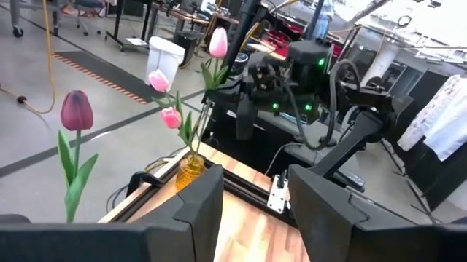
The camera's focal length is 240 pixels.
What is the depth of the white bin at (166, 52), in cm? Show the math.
Physical span ≈ 41.4 cm
Edges: (148, 59), (178, 65)
Apparent span = √((178 - 148)² + (65 - 59)²) = 31 px
Depth = focal length × physical span / apparent span = 240 × 41.4 / 31 = 320.5 cm
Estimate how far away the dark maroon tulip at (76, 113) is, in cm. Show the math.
Physical span ≈ 4.5 cm
Edges: (76, 90), (76, 129)
Apparent span = 129 - 90 = 39 px
Depth = focal length × physical span / apparent span = 240 × 4.5 / 39 = 27.7 cm
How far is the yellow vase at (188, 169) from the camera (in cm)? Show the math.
Physical span ≈ 9.4 cm
Edges: (176, 179), (203, 158)
Apparent span = √((203 - 176)² + (179 - 158)²) = 34 px
Depth = focal length × physical span / apparent span = 240 × 9.4 / 34 = 66.4 cm
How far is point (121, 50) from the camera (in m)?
4.026
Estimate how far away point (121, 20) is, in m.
5.142
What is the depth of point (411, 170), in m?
4.027
